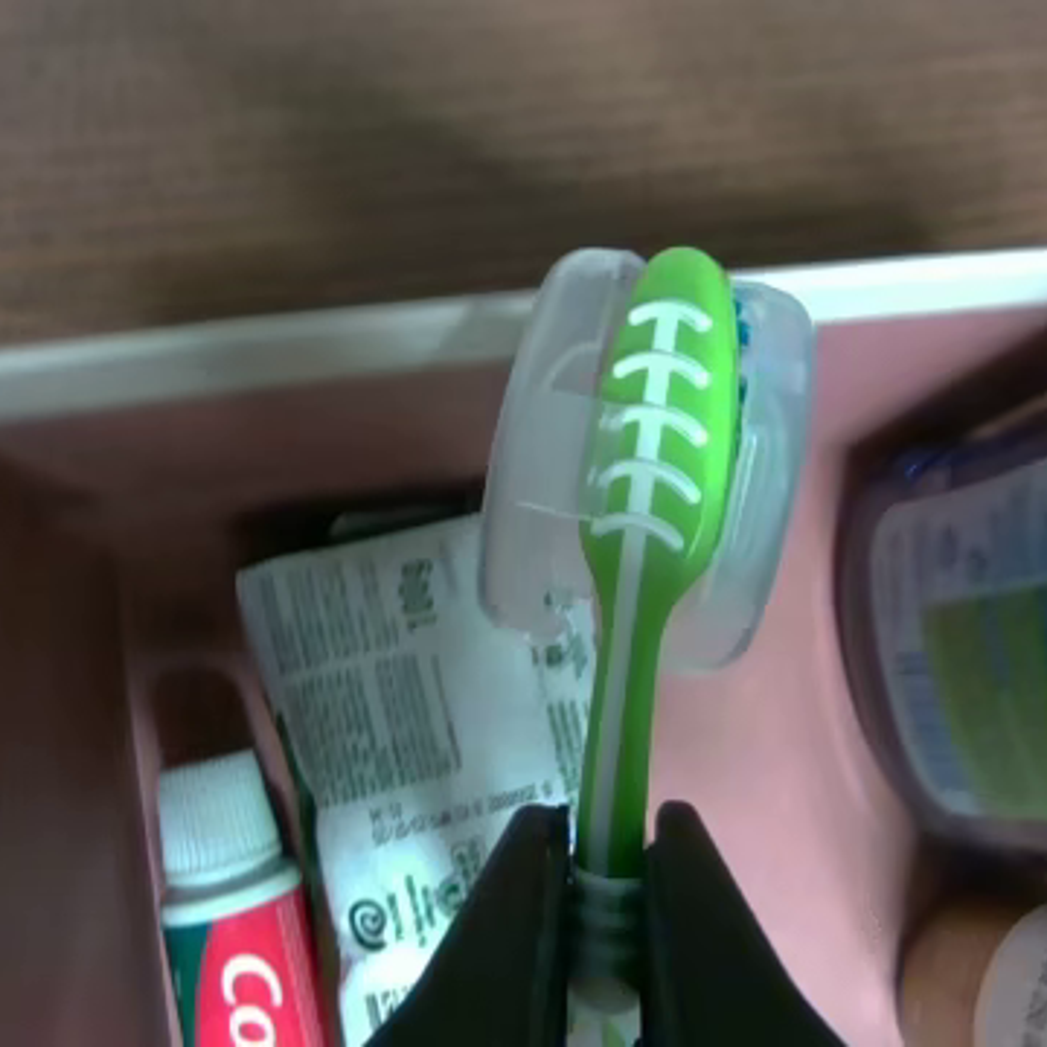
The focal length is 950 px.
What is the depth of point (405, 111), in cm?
20.1
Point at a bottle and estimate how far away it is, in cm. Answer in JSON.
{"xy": [234, 911], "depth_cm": 14.1}
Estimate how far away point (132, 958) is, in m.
0.141
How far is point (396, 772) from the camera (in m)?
0.141
